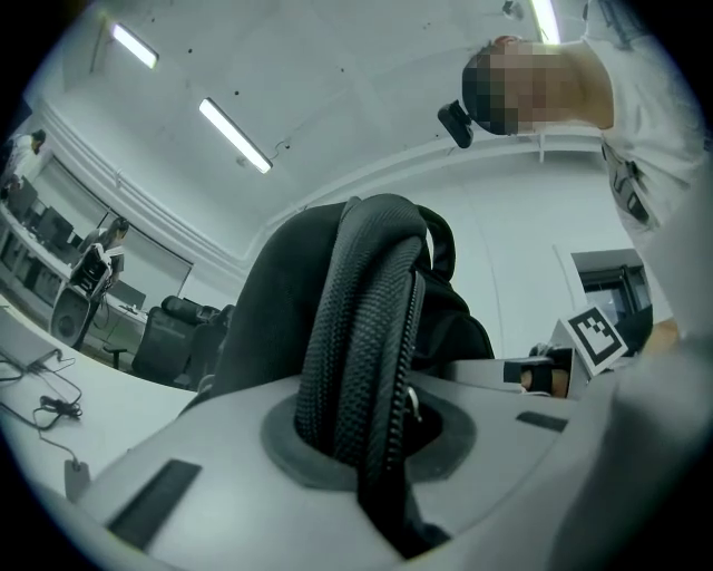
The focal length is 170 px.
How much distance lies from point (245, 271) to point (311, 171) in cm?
192.3

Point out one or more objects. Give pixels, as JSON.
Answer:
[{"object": "padded strap", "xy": [363, 358]}]

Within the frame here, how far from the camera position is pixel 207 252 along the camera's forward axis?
81.10 inches

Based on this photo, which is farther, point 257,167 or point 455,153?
point 257,167

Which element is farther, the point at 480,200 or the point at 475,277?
the point at 480,200

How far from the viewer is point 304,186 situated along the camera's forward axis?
2.316m

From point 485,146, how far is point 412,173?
0.774 meters

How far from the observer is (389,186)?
200.4 centimetres

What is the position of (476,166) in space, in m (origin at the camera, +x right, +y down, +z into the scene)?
(1.319, -1.315, 1.426)

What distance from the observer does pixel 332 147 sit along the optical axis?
6.032ft

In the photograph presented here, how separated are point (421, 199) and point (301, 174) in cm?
175.7

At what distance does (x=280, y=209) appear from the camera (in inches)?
101.31

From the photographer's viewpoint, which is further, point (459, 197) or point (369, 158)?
point (369, 158)

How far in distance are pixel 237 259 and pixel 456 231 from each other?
9.387 feet

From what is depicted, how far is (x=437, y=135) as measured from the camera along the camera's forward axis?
1449 millimetres

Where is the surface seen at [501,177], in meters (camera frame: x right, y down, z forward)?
(1.437, -1.065, 1.208)

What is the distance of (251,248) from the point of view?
2388mm

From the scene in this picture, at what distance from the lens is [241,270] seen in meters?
2.497
